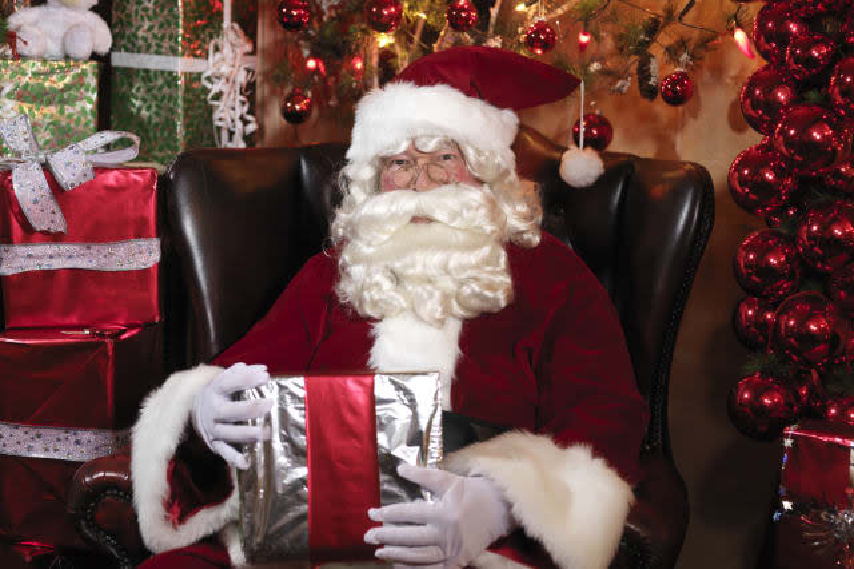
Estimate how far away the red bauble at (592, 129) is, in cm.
288.7
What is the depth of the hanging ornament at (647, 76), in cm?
285.2
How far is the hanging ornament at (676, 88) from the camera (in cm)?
273.8
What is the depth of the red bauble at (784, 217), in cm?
226.2
